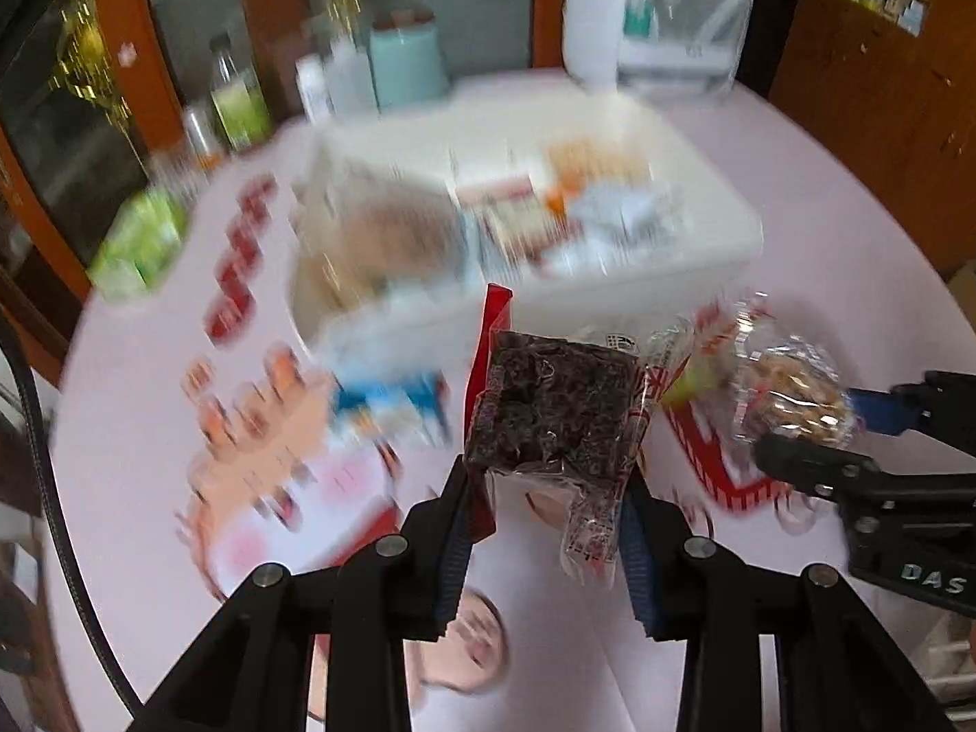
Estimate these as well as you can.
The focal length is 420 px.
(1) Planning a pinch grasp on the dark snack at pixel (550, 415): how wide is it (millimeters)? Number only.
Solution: 36
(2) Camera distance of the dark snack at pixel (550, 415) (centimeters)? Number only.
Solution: 10.3
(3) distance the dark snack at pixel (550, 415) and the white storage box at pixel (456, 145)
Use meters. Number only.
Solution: 0.357
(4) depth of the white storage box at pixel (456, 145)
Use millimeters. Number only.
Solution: 369
